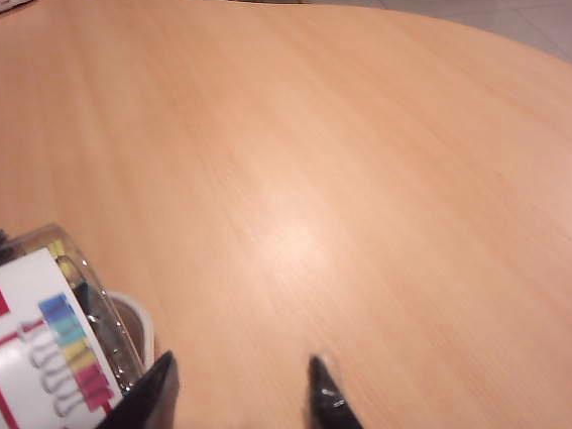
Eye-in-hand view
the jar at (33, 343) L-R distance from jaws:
7.6 cm left
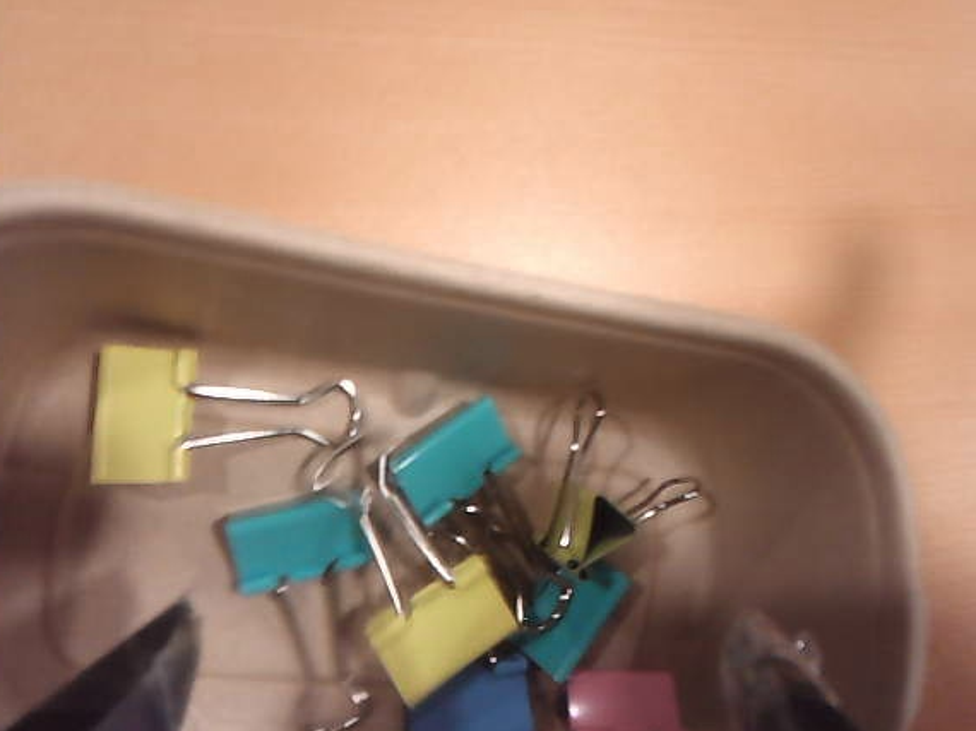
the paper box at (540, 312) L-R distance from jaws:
0.9 cm right
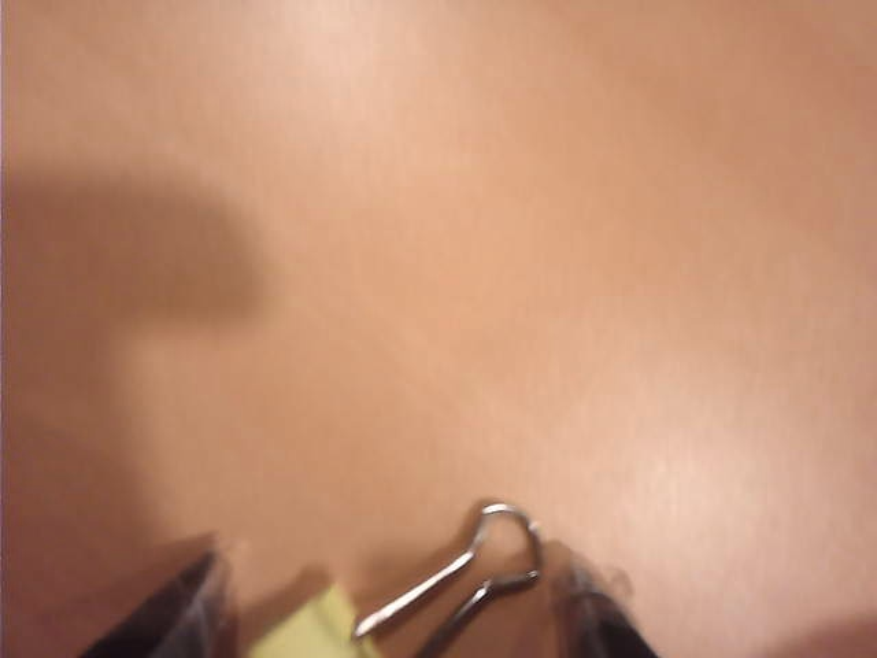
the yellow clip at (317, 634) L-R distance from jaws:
1.2 cm left
